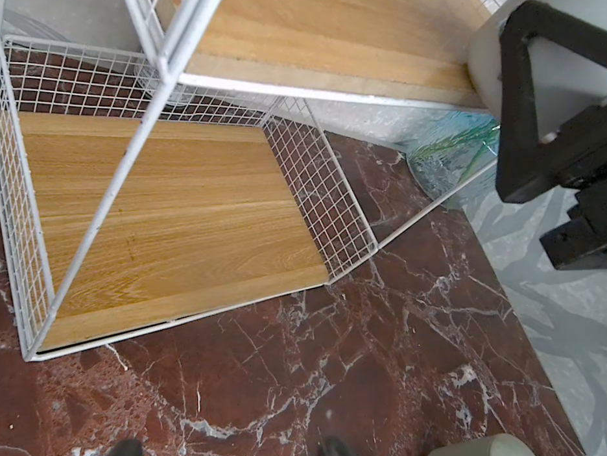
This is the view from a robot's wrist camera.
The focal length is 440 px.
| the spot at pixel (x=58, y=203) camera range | 31.4 cm |
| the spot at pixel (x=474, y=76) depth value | 23.7 cm |
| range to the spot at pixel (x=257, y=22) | 14.4 cm |
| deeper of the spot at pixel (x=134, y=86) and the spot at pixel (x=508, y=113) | The spot at pixel (x=134, y=86) |
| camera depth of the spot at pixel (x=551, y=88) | 19.9 cm |
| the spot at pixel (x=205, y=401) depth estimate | 33.3 cm |
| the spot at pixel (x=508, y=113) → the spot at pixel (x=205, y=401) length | 26.9 cm |
